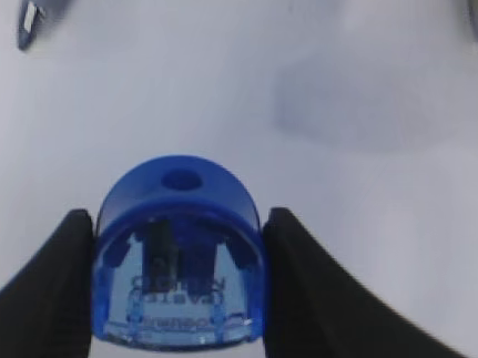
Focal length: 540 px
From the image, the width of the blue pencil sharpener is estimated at 3.2 cm.
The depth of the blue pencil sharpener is 10.3 cm.
